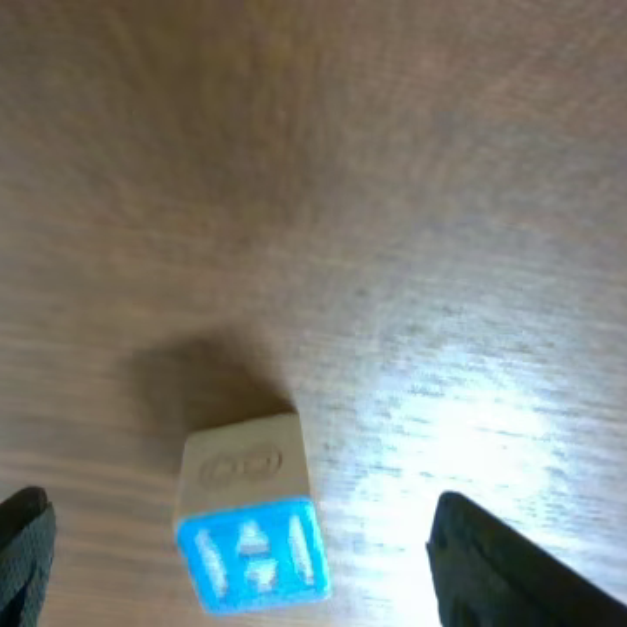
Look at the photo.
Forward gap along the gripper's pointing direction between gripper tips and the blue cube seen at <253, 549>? Around 1.7 cm to go.
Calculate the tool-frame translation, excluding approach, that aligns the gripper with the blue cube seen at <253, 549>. Shift 0.3 cm to the right and 2.6 cm down.
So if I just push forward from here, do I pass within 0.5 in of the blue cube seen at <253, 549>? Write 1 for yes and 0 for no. 0
